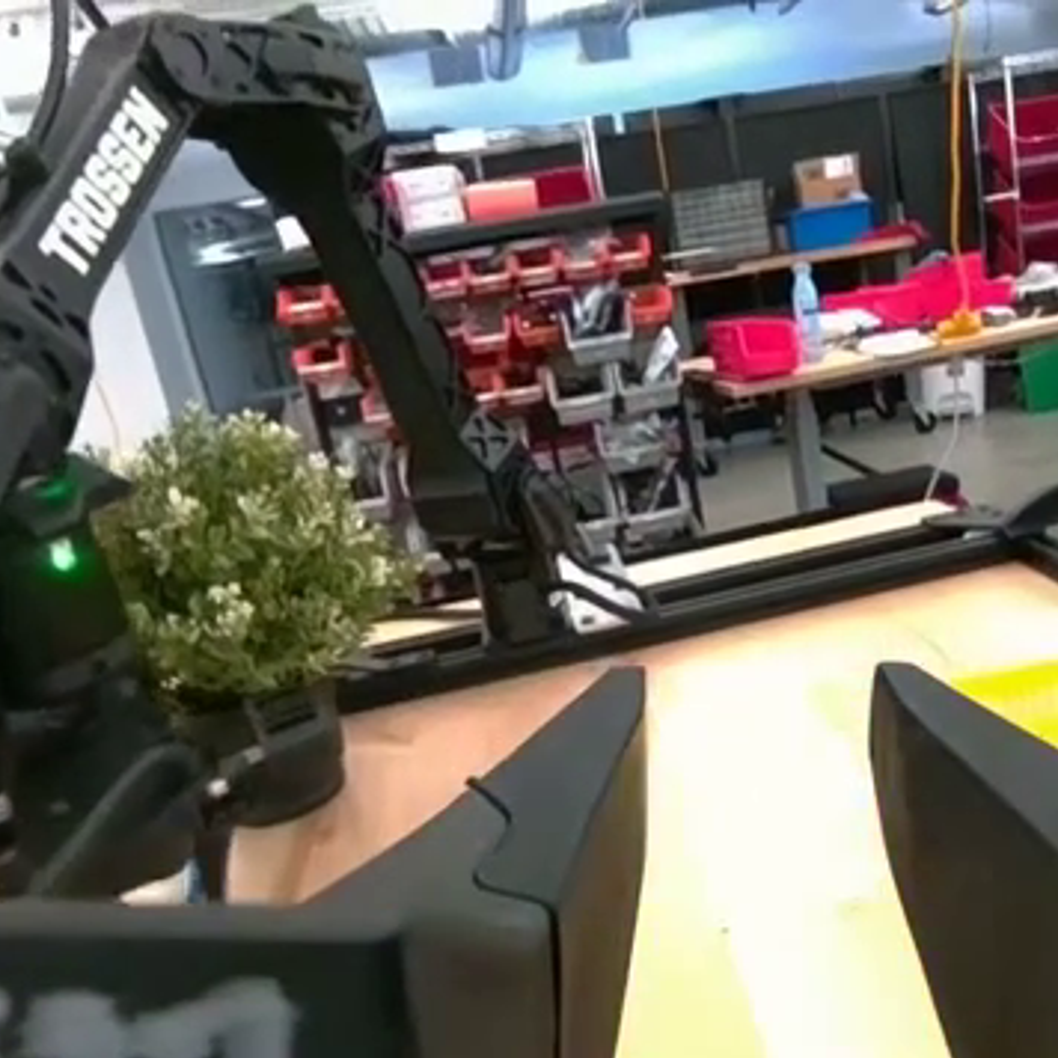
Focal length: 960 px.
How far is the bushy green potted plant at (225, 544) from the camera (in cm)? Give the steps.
Actual size ~ 17.0 cm
Edges: (154, 438), (335, 710)
Apparent size = sqrt((335 - 154)**2 + (710 - 438)**2) = 327 px
Distance = focal length * actual size / apparent size = 960 * 17.0 / 327 = 49.9 cm
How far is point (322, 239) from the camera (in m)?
0.526
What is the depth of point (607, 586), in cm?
70.5
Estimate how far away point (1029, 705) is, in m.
0.435
